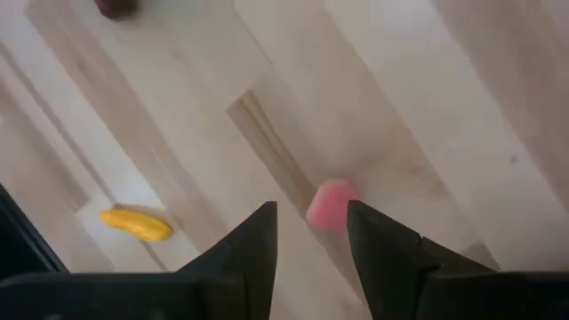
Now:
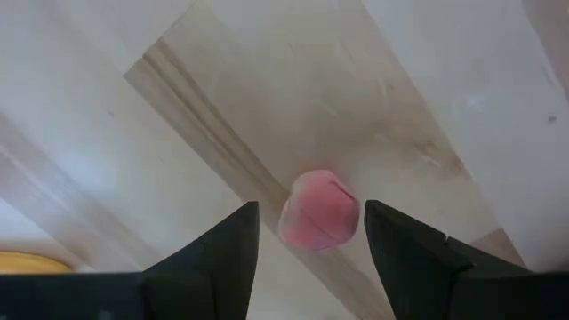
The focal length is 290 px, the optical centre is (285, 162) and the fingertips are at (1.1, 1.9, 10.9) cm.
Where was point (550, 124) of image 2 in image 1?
[512, 163]
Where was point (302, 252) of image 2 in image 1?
[322, 238]
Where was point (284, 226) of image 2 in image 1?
[310, 215]
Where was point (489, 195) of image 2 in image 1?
[470, 214]
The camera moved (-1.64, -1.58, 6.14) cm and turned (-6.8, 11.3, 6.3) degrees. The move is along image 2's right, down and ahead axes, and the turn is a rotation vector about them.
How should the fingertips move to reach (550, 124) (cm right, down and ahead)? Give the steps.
In image 1: (512, 163)
Lens distortion: small
With the camera's turn undone = (512, 163) rotated by (6.8, -11.3, -6.3) degrees = (430, 111)
Disparity in x = 430 - 550 = -120 px
Pixels from centre = 430 - 285 = 145 px
Depth = (focal length * move right - pixels from centre * move ahead) / disparity = (290 * (-1.64) - 145 * 6.14) / (-120) = (-475.6 - 890.3) / (-120) = -1365.9 / (-120) = 11.4 cm
Right of the camera ~ 10.6 cm
Down from the camera ~ -1.5 cm
Offset = (right, down, depth) - fingertips = (10.6, -1.5, 11.4) - (1.1, 1.9, 10.9) = (9.5, -3.4, 0.5) cm
Is that point where the fingertips would close? no
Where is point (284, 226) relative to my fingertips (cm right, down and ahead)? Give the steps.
In image 1: (310, 215)
Lens distortion: small
With the camera's turn undone = (310, 215) rotated by (6.8, -11.3, -6.3) degrees = (256, 180)
Disparity in y = 180 - 226 = -46 px
Pixels from centre = 180 - 162 = 18 px
Depth = (focal length * move down - pixels from centre * move ahead) / disparity = (290 * (-1.58) - 18 * 6.14) / (-46) = (-458.2 - 110.52) / (-46) = -568.72 / (-46) = 12.4 cm
Right of the camera = (x - centre x) * depth / focal length = (284 - 285) * 12.4 / 290 = 0.0 cm
Down from the camera = (y - centre y) * depth / focal length = (226 - 162) * 12.4 / 290 = 2.7 cm
Offset = (right, down, depth) - fingertips = (0.0, 2.7, 12.4) - (1.1, 1.9, 10.9) = (-1.1, 0.8, 1.5) cm
Is that point where the fingertips would close? maybe
